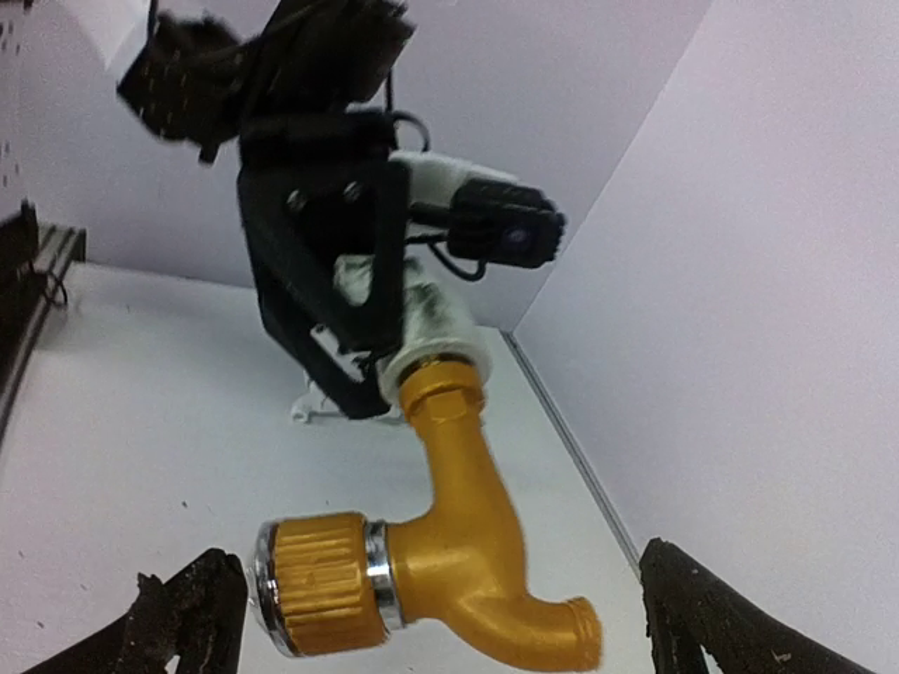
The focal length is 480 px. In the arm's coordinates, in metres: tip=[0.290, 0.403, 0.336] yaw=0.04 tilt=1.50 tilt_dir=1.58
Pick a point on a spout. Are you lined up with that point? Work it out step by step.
Spout: at (457, 558)
Spot straight below the gripper: (407, 625)
Offset right in the picture ≈ 0.007 m
Offset up in the picture ≈ 0.014 m
Picture right, in the arm's axes = (cos(yaw), sin(yaw)) = (cos(0.04), sin(0.04)) = (0.999, 0.040)
Picture up, in the arm's axes = (-sin(yaw), cos(yaw)) = (-0.040, 0.999)
Move = offset right × picture right + offset up × picture up = 0.007 × (0.999, 0.040) + 0.014 × (-0.040, 0.999) = (0.006, 0.014) m
New position = tip + move = (0.290, 0.403) + (0.006, 0.014) = (0.296, 0.417) m
Distance to move = √(0.006² + 0.014²) = 0.015 m
Lined up (within 0.02 m)? 0.015 < 0.02, so yes
